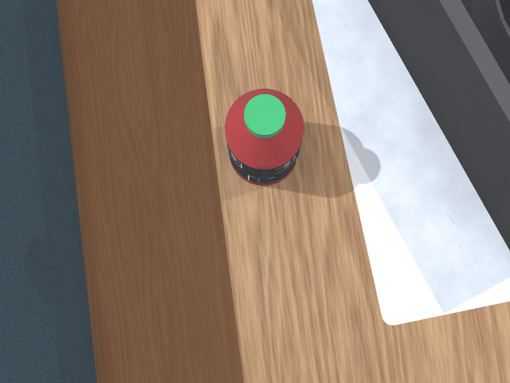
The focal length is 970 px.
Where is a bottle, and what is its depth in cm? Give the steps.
Position in the image: (264, 136)
Endpoints: (225, 137), (302, 137)
Span in the image = 302 - 225 = 77 px
Real span ≈ 5.8 cm
Distance from the camera = focal length × real span / span in the image = 970 × 5.8 / 77 = 73.1 cm
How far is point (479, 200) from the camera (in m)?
0.844
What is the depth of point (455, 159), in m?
0.849
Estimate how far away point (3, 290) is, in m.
1.044
